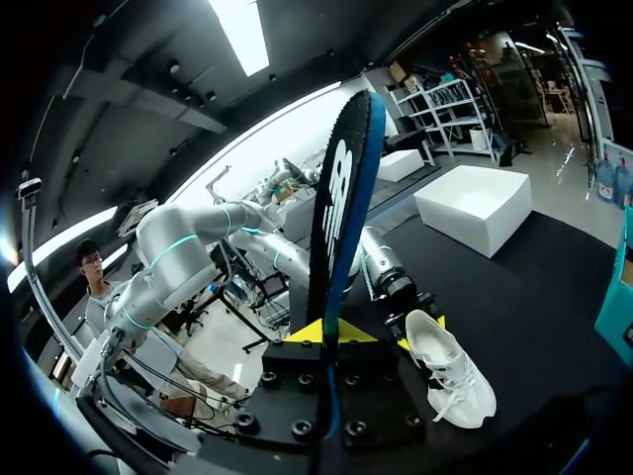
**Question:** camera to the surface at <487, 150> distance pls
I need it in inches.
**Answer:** About 96 in from the camera.

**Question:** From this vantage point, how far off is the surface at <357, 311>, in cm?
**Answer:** Estimated at 63 cm.

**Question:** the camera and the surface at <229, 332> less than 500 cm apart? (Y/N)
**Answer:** Y

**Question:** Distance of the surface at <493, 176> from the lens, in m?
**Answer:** Close to 0.54 m.

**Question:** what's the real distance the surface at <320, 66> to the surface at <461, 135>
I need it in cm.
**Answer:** The distance is about 348 cm.

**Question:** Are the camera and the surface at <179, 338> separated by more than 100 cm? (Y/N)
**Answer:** Y

